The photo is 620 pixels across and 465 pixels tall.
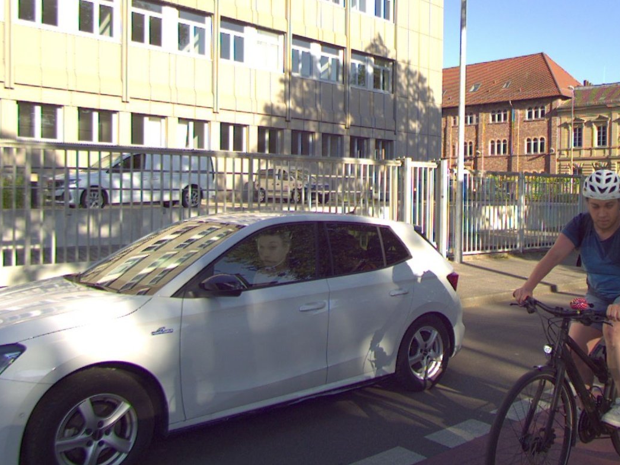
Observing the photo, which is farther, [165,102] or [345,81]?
[345,81]

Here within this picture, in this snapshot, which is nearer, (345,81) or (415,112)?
(345,81)

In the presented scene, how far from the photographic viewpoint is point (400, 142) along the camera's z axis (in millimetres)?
39708

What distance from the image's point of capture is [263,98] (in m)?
32.2

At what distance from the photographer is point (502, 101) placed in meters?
64.0

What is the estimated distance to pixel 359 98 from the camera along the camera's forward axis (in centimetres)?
3701

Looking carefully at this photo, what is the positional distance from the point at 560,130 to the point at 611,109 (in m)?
5.44

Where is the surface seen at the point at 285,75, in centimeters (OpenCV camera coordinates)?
(-137, -852, 3304)

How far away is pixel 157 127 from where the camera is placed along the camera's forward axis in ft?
95.2

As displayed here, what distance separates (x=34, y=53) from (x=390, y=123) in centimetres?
2172

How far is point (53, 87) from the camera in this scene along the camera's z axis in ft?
82.7

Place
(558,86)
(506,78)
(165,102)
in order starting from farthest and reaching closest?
(506,78) > (558,86) > (165,102)

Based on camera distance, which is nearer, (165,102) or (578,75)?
(165,102)

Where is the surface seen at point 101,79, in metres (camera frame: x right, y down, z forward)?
(-9.13, -6.49, 26.41)

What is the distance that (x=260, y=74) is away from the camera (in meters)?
32.0

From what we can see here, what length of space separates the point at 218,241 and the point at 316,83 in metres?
32.0

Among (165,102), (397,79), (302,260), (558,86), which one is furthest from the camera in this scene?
(558,86)

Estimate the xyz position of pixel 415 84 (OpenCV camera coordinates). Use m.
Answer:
(7.42, -9.97, 40.38)

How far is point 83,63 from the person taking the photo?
2606 cm

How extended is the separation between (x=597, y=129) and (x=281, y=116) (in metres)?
38.4

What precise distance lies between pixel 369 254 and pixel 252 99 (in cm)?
2787

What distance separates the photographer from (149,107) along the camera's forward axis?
2805cm

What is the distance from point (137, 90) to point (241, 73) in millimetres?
5926
